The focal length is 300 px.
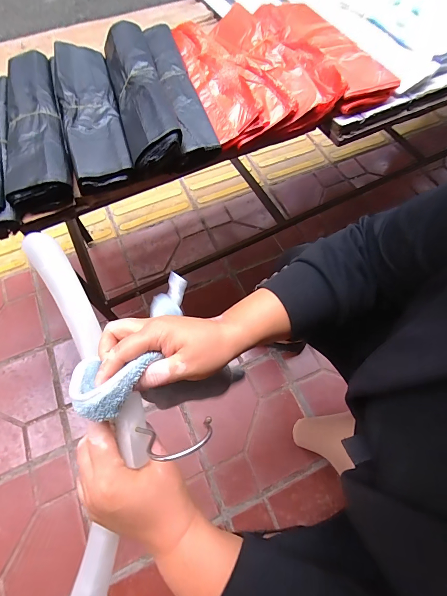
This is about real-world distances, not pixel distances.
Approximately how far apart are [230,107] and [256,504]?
33.64 inches

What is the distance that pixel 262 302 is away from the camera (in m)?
0.33

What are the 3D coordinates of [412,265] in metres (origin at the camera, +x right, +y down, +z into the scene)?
(0.183, -0.032, 0.287)

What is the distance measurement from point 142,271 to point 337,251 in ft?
2.53

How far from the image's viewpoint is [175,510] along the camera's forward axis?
26.2 centimetres

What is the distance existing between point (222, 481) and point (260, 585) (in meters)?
0.54

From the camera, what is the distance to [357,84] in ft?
1.66

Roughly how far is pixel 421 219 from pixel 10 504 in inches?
40.43

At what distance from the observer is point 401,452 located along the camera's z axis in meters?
0.24

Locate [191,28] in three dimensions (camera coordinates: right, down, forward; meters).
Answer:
(-0.059, -0.502, 0.560)

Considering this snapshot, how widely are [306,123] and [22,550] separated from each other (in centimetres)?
109.6

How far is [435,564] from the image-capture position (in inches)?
7.15

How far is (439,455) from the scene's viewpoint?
0.21 meters

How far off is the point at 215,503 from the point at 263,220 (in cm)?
92.1

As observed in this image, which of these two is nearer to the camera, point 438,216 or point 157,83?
point 438,216

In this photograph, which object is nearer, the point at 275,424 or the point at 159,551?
the point at 159,551

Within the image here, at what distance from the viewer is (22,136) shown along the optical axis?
454 mm

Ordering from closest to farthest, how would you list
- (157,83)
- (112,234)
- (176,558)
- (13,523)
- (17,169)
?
(176,558), (17,169), (157,83), (13,523), (112,234)

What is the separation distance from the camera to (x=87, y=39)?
25.66 inches

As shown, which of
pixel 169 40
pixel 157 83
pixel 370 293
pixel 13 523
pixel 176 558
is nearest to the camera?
pixel 176 558

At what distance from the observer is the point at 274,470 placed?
756 millimetres

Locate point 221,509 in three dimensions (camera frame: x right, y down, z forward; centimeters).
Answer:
(-0.6, 51.6, 71.5)

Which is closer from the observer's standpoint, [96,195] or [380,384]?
[380,384]
